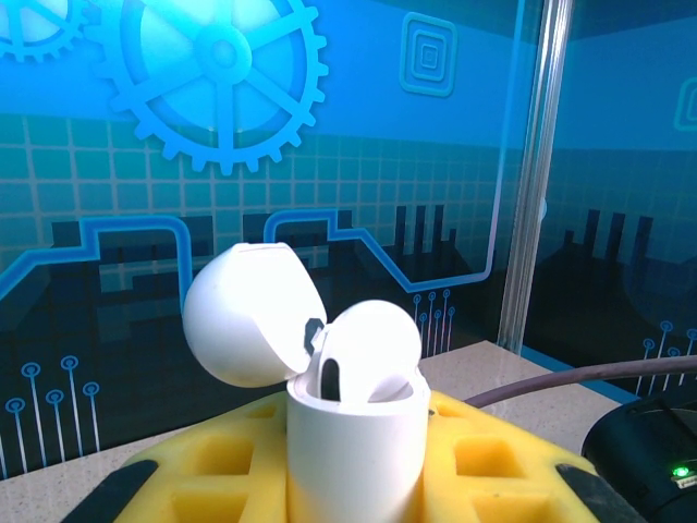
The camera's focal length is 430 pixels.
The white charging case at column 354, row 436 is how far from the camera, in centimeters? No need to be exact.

5 cm

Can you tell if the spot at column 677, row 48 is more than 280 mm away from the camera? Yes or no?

Yes

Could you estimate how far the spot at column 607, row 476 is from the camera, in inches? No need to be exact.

6 in

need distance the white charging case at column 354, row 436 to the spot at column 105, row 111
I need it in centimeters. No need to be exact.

53 cm

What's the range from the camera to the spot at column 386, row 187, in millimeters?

688 mm

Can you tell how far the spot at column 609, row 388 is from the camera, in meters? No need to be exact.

0.75 m

